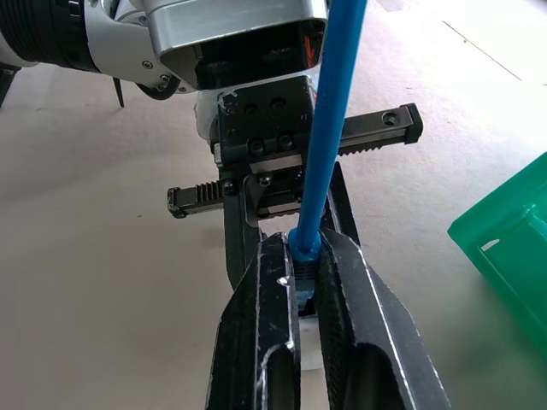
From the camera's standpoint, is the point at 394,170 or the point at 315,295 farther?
the point at 394,170

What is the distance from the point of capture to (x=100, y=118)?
0.833 ft

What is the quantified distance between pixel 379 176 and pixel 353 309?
15.4cm

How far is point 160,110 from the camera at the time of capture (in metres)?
0.25

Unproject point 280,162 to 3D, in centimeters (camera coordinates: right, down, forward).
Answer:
(0.4, -1.5, 12.2)

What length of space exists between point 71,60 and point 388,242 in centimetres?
19.6

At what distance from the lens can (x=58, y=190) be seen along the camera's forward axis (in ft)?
0.69

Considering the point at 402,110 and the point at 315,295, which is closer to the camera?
the point at 315,295

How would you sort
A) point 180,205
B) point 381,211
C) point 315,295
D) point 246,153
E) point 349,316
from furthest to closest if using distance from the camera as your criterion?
point 381,211
point 180,205
point 246,153
point 315,295
point 349,316

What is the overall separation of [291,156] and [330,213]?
0.083 feet

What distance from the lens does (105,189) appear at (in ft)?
0.69

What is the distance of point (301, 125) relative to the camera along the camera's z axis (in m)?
0.12

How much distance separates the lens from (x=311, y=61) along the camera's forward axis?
113mm

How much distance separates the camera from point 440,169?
0.20 meters

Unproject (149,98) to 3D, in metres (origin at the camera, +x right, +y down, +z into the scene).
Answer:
(-0.093, -0.084, 0.264)

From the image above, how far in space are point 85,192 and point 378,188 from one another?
178mm

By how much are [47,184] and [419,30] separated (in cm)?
33.1

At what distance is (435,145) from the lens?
218 millimetres

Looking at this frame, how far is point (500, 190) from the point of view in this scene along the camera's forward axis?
12.5 centimetres

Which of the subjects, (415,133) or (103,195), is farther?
(103,195)

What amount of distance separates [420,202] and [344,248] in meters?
0.13

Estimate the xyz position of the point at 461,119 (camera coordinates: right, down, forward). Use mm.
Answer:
(134, -60, 233)

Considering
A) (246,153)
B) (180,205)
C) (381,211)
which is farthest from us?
(381,211)
